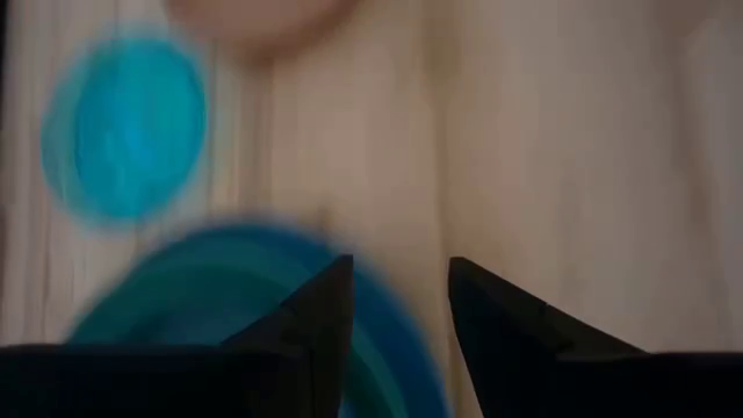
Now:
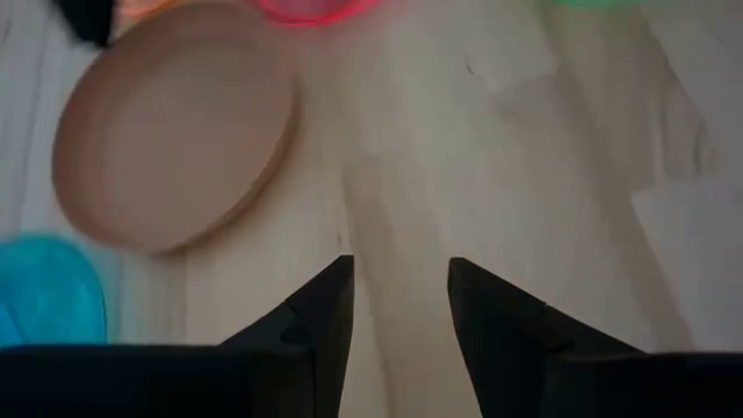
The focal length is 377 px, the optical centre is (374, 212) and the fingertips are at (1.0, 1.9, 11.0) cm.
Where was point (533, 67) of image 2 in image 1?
out of view
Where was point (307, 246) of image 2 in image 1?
[383, 76]
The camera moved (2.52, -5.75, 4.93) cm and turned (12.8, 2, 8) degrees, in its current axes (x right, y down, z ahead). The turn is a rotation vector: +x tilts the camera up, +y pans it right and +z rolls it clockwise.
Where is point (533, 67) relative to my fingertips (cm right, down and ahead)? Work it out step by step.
Match in image 1: out of view, so can't triangulate
Depth by eye ≈ 21.5 cm
Right of the camera = (x - centre x) · depth / focal length = (533 - 374) · 21.5 / 377 = 9.1 cm
Down from the camera = (y - centre y) · depth / focal length = (67 - 212) · 21.5 / 377 = -8.3 cm
Offset = (right, down, depth) - fingertips = (9.1, -8.3, 21.5) - (1.0, 1.9, 11.0) = (8.1, -10.2, 10.5) cm
Between the fingers? no
